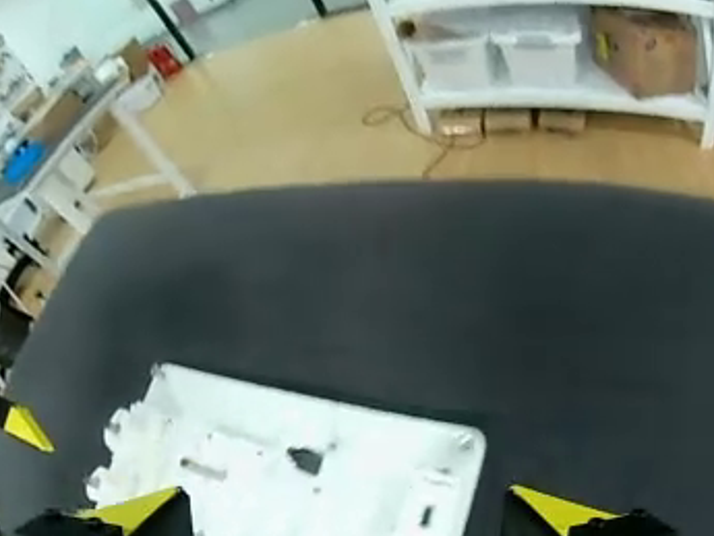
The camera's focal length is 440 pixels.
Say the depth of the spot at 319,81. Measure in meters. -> 2.23 m.
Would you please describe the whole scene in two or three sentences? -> A large dark surface fills most of the view, with a white, flat piece with holes and a ragged left edge lying on it near the bottom. Yellow-and-black gripper tips appear along the lower edges of the image. Behind the surface is a room with a light wood-coloured floor, a white shelf holding bins and a cardboard box, and a cluttered workbench on the left.
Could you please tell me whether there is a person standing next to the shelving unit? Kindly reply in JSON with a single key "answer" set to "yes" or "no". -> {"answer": "no"}
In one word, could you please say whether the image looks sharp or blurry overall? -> Blurry
